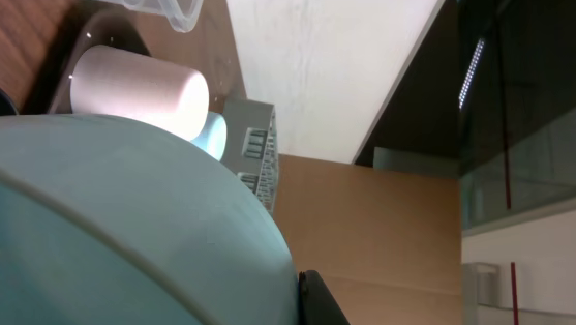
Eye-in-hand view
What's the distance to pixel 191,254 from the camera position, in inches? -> Maybe 2.4 inches.
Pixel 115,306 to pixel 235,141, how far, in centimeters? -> Straight line: 55.2 centimeters.
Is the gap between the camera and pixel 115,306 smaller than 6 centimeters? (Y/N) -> N
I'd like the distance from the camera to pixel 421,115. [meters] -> Close to 0.983 meters.
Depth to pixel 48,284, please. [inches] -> Depth: 4.7 inches.
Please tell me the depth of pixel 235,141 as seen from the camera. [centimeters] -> It's 66.9 centimeters away.
